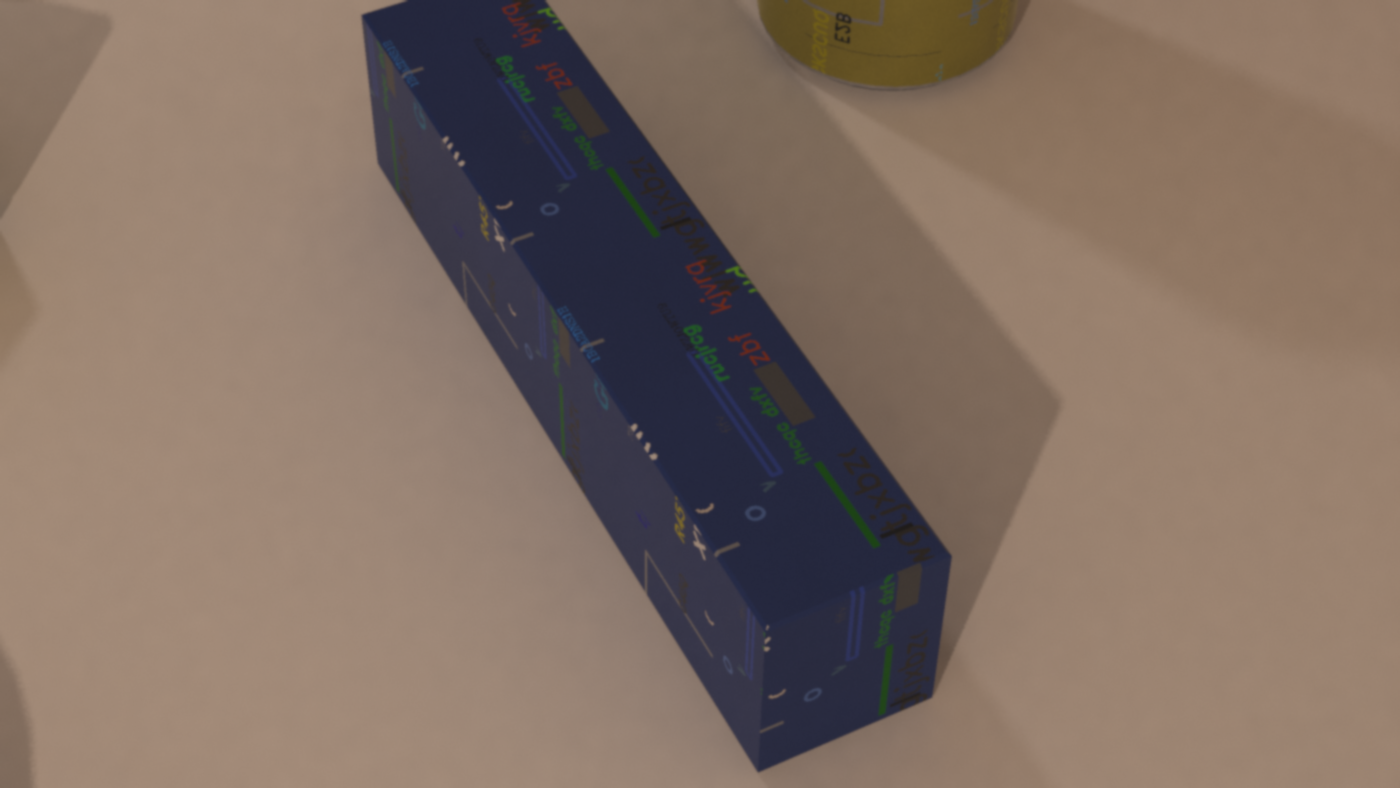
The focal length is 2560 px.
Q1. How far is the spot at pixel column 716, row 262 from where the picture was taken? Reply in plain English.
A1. 530 mm, roughly.

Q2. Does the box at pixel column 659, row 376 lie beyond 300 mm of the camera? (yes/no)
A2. yes

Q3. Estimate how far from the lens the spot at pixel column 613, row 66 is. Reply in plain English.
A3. 643 mm or so.

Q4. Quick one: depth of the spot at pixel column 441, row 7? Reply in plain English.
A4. That's 583 mm.

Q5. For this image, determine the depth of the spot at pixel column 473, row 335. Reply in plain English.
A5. Maybe 581 mm.

